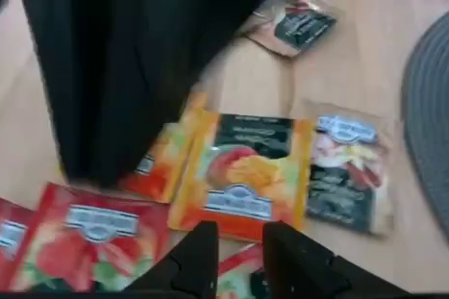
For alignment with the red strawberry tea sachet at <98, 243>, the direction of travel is left.
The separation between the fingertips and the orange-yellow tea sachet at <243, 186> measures 5.4 cm.
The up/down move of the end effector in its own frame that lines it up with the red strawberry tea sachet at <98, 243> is 2.3 cm down.
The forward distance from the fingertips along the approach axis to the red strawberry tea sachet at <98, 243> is 2.5 cm.
